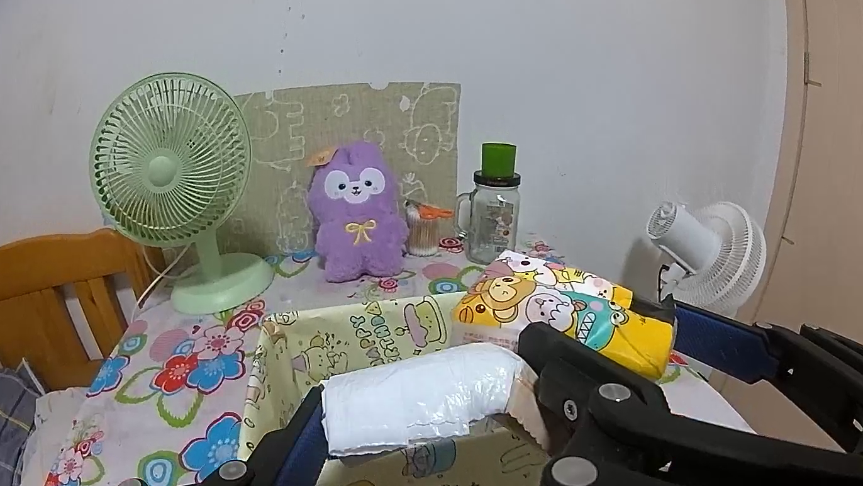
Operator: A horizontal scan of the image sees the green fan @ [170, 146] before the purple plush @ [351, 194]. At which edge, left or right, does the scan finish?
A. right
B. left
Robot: A
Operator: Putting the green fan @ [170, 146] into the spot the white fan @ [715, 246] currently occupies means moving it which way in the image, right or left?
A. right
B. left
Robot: A
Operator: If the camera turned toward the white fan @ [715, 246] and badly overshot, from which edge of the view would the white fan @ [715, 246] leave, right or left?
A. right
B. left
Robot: B
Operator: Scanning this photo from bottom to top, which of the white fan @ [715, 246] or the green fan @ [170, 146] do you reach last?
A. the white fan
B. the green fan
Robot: B
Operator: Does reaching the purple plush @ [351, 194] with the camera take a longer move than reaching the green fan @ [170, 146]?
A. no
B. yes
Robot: B
